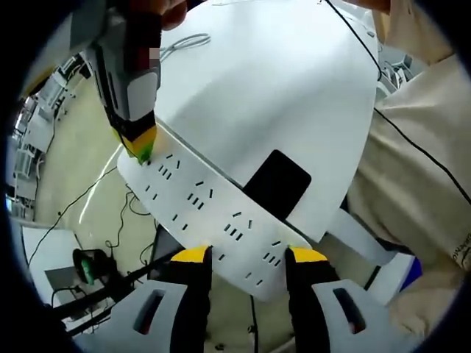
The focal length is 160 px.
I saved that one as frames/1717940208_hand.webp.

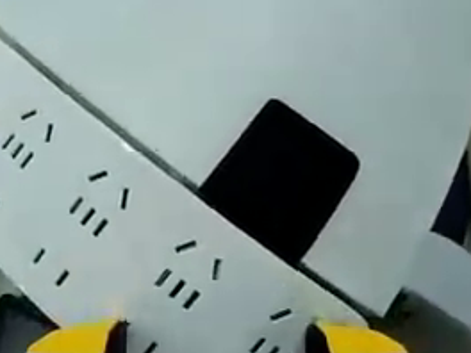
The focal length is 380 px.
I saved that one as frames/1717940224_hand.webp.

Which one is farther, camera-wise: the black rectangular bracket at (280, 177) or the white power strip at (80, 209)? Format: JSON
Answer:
{"estimate": "black rectangular bracket"}
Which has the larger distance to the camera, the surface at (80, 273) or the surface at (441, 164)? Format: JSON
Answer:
{"estimate": "surface at (441, 164)"}
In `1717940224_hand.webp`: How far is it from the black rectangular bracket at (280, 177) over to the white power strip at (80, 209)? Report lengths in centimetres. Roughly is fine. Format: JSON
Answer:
{"estimate_cm": 8}
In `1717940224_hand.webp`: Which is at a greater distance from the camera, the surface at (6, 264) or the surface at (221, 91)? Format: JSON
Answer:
{"estimate": "surface at (221, 91)"}
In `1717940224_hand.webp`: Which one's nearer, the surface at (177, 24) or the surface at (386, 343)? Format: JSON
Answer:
{"estimate": "surface at (386, 343)"}
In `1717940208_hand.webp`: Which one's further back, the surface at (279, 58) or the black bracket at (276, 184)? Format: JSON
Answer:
{"estimate": "surface at (279, 58)"}
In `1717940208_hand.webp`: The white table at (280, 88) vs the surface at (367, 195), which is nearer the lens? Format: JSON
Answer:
{"estimate": "white table at (280, 88)"}
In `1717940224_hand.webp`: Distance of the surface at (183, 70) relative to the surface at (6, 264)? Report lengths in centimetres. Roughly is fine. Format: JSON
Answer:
{"estimate_cm": 11}
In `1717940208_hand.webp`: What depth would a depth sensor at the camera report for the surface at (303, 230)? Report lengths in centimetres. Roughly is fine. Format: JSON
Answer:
{"estimate_cm": 14}
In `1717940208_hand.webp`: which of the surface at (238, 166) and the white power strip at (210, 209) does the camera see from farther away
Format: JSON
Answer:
{"estimate": "surface at (238, 166)"}
